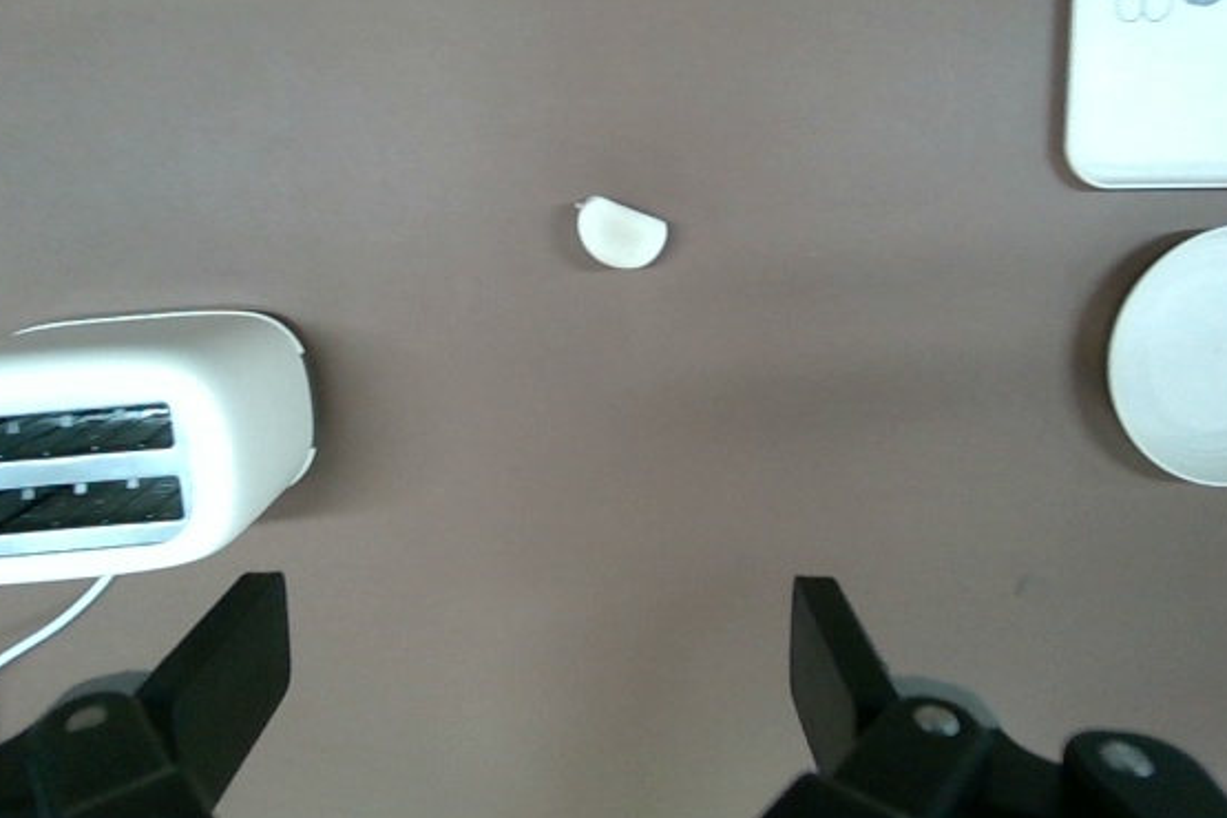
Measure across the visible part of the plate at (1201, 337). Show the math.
Real span ≈ 18.9 cm
Edge pixels: (1200, 235), (1200, 483)
Apparent span = 483 - 235 = 248 px
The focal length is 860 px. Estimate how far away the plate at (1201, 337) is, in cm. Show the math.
Distance = focal length · real span / apparent span = 860 · 18.9 / 248 = 65.5 cm
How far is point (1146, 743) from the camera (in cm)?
9.8
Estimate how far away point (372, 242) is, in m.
0.620
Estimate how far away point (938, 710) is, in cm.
10.9
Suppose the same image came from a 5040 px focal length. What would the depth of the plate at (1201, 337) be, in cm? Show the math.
Distance = focal length · real span / apparent span = 5040 · 18.9 / 248 = 384.1 cm
